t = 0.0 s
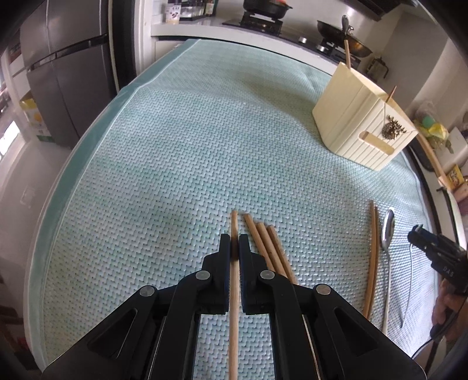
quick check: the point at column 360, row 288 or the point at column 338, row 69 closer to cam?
point at column 360, row 288
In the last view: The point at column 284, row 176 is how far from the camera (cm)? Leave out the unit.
21.3
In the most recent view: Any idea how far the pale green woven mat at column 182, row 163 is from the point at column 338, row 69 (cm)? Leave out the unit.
29.3
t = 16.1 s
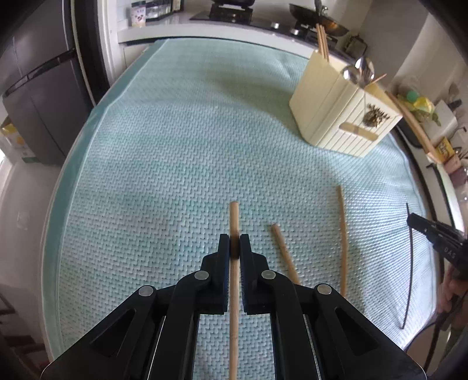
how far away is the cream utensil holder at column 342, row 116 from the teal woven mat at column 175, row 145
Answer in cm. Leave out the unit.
23.1
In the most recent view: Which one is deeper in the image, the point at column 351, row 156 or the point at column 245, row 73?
point at column 245, row 73
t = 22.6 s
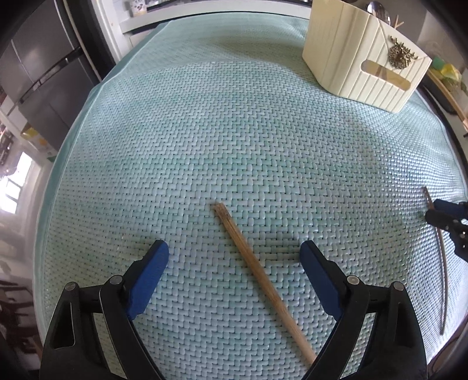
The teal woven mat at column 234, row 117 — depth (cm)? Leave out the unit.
16.1
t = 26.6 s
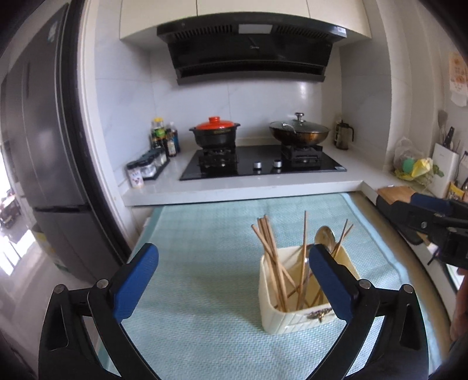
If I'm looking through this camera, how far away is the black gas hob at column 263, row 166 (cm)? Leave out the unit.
79.5
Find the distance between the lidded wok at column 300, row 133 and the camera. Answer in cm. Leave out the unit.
72.5
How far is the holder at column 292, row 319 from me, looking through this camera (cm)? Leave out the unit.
21.3
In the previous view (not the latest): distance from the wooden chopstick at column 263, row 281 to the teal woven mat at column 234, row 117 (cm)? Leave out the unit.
14.1
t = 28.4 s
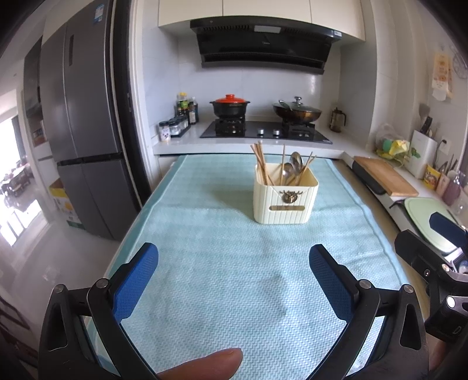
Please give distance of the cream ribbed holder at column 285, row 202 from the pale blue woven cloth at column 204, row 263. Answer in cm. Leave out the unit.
24.7
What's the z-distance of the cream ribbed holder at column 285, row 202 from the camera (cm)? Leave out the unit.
44.3
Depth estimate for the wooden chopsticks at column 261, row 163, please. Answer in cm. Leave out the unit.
51.2
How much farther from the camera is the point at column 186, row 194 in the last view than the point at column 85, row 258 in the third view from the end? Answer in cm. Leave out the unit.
50.7
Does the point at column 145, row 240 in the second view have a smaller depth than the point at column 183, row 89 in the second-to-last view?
yep
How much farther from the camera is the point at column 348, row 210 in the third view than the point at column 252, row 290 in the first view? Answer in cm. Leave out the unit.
5.6
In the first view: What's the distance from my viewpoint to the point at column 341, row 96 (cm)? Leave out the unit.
21.2
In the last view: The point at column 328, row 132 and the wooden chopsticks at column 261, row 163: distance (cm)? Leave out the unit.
96.2
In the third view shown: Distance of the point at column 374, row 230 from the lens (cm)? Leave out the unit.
11.7
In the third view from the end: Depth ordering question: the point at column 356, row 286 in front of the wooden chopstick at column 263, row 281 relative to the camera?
yep
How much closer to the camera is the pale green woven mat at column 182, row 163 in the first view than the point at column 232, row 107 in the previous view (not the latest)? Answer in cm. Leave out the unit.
84.5
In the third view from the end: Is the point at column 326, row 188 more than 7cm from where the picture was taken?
yep
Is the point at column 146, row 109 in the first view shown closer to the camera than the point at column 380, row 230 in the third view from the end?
nope
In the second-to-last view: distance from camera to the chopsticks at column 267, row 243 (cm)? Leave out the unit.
30.3
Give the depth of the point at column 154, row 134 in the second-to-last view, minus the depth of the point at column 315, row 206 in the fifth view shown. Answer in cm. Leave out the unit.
38.2
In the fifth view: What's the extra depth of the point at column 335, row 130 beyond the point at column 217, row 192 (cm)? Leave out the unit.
55.3
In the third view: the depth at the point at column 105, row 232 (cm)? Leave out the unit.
12.2
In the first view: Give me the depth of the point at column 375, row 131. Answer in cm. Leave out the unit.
19.9
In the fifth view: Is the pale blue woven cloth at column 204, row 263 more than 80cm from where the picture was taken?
nope
